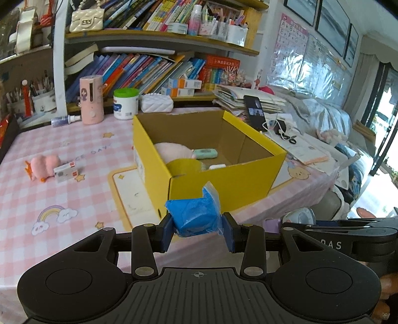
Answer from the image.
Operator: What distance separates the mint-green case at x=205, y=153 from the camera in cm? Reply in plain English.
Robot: I'd say 45.8 centimeters.
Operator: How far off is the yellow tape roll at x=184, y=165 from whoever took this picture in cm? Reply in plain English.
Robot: It's 30.7 centimeters away.
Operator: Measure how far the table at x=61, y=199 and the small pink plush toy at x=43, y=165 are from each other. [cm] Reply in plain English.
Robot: Close to 9.3 centimeters.
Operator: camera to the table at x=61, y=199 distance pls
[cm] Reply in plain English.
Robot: I'd say 28.4 centimeters.
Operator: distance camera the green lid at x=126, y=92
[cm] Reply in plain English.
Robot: Approximately 54.8 centimeters.
